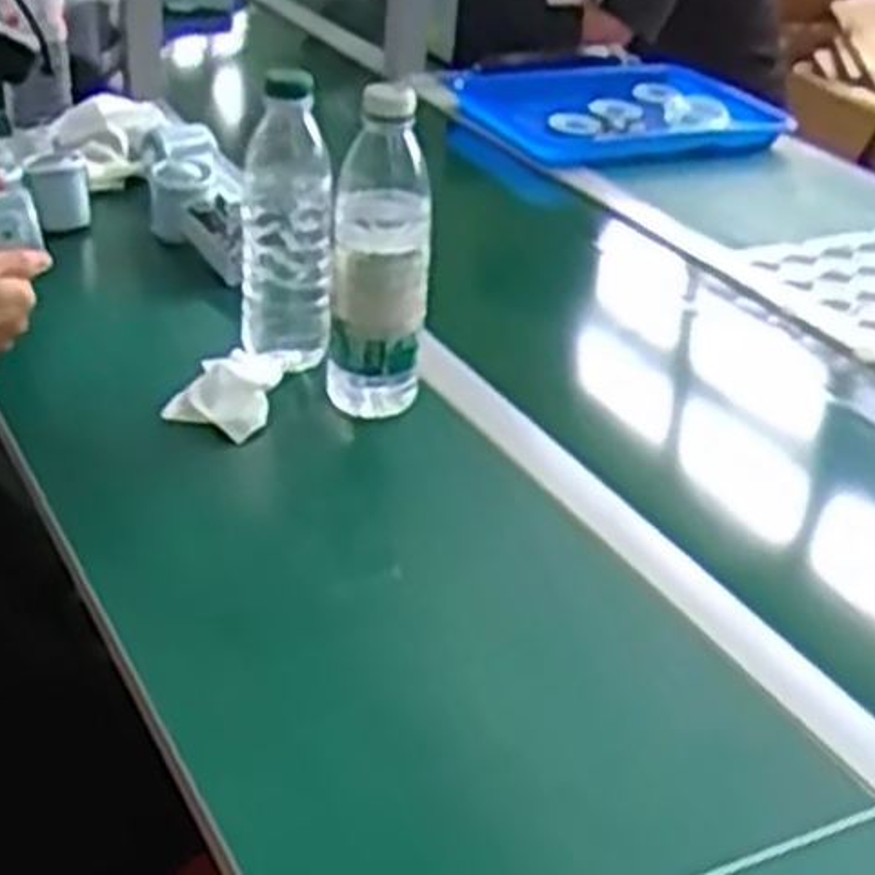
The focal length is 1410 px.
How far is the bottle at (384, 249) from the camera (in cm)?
93.7
